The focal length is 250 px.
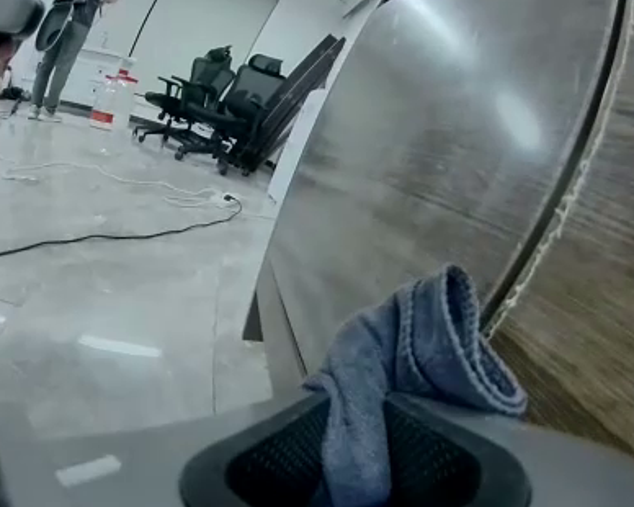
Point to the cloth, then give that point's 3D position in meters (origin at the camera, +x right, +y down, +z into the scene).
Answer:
(388, 368), at (0.030, 0.050, 0.096)

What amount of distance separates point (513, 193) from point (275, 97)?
254.8 centimetres

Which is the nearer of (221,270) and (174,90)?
(221,270)

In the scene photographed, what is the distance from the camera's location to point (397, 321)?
0.10 m

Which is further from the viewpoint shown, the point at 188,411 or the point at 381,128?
the point at 188,411

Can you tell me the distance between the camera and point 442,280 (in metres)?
0.09

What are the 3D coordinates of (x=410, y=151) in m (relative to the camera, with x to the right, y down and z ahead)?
(0.060, -0.069, 0.148)

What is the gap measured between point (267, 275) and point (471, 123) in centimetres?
35.0

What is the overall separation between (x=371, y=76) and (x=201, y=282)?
585mm

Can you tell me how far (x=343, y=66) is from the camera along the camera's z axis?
33.3 centimetres

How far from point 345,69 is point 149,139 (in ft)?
8.46

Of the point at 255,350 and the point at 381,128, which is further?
the point at 255,350

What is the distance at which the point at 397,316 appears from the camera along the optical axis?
0.340 ft

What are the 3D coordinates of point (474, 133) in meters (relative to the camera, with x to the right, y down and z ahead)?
(0.078, -0.064, 0.104)

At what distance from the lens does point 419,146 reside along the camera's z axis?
14.2cm

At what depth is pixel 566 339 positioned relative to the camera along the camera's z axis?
49mm

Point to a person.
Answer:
[79, 26]

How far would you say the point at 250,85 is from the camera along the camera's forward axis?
2017mm

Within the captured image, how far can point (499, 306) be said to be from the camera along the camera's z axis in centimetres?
7.4
